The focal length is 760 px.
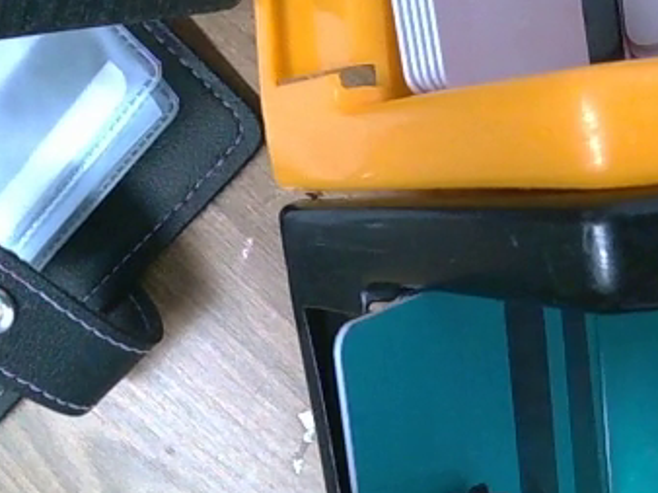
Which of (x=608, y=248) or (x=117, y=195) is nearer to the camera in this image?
(x=608, y=248)

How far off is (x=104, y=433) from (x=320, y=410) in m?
0.07

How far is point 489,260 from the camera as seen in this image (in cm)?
7.3

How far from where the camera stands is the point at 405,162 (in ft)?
0.28

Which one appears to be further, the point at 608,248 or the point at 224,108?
the point at 224,108

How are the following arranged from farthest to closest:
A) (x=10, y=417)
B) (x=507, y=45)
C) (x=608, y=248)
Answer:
(x=10, y=417)
(x=507, y=45)
(x=608, y=248)

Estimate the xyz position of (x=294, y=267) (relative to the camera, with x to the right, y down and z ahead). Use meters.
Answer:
(-0.005, 0.003, 0.109)

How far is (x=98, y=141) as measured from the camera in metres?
0.14

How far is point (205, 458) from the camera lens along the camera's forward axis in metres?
0.16

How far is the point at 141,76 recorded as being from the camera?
0.454 feet

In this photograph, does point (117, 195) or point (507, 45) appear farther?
point (117, 195)

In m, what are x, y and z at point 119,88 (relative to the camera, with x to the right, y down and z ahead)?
(-0.037, -0.028, 0.140)

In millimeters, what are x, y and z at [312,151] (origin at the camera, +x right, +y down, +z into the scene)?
(-2, -12, 101)

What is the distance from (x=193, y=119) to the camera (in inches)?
5.68

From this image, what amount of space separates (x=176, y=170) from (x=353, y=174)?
0.202 feet

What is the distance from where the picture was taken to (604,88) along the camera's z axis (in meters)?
0.06

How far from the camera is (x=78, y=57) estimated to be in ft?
0.46

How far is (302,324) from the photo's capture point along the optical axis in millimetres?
112

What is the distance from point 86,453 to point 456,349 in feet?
0.33

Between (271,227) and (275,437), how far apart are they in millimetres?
43

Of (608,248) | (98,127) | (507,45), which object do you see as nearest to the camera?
(608,248)

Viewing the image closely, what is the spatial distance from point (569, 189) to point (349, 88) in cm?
3.6
